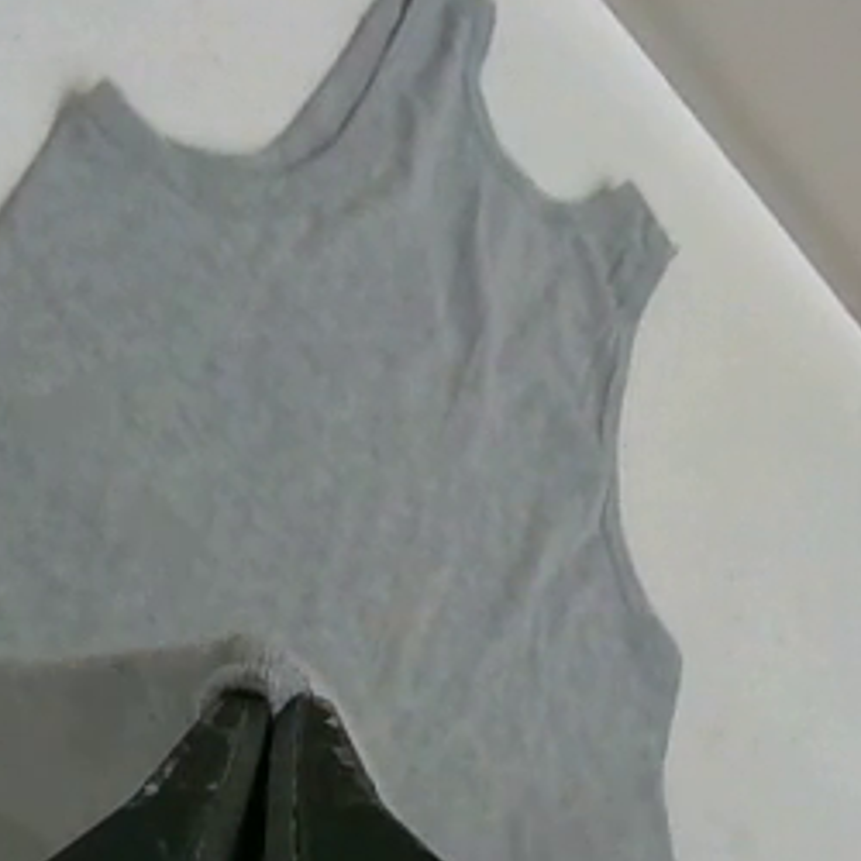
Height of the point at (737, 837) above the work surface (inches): 0.0
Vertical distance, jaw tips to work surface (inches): 8.6
